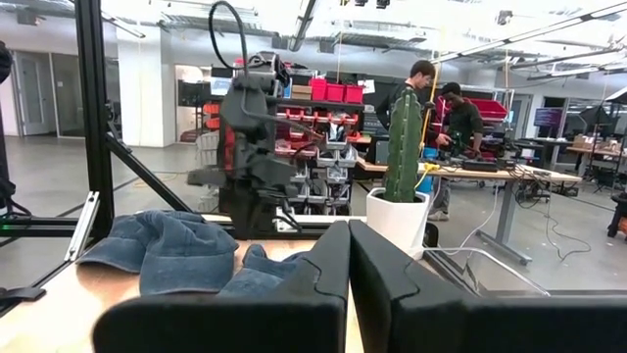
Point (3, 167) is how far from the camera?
7.6 feet
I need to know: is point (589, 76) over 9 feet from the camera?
yes
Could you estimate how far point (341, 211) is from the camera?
8.4 feet
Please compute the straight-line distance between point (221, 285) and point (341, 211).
6.7 feet
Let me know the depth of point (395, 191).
2.2 feet
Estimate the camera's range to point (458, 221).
12.2 feet
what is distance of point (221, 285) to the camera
1.8 feet
